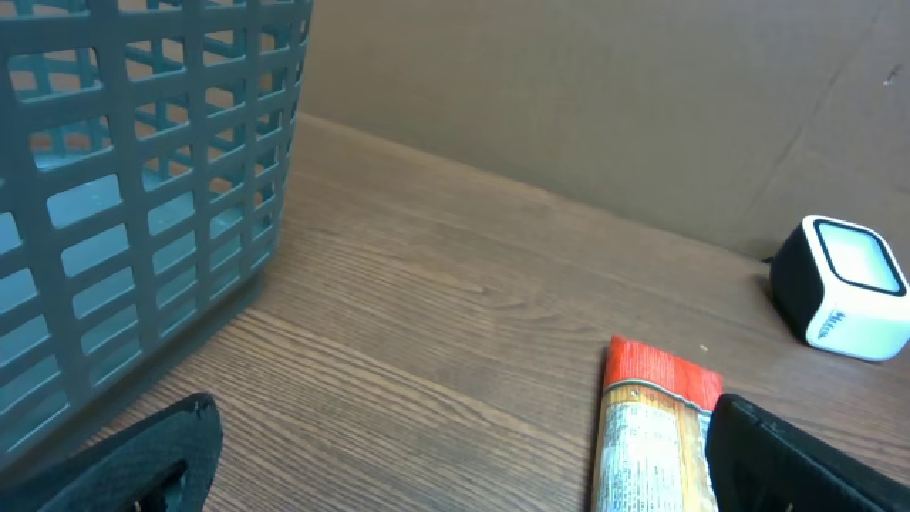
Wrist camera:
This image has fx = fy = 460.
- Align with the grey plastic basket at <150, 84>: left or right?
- Left, as far as I can tell.
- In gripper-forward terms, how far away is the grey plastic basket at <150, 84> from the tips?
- 11.0 centimetres in the pointing direction.
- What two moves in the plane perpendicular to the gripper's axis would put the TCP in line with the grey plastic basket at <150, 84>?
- Shift 11.3 centimetres to the left and 5.5 centimetres up.
